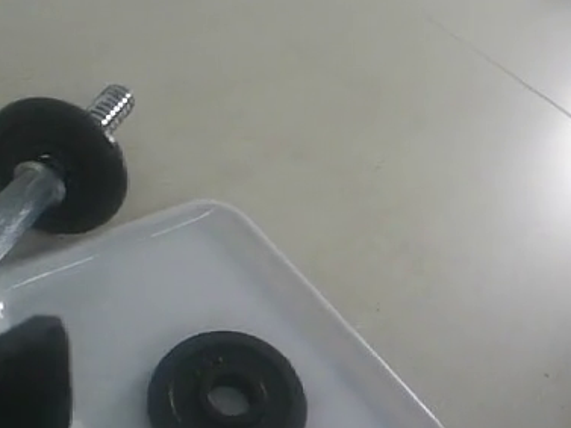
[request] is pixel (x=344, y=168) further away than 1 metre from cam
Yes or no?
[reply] No.
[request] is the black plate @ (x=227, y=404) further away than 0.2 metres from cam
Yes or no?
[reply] Yes.
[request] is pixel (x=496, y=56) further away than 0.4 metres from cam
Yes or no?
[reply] Yes.
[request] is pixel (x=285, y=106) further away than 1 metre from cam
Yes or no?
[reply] No.
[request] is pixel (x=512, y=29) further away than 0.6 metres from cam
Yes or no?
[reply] Yes.
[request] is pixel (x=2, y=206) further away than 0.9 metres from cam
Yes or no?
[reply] No.
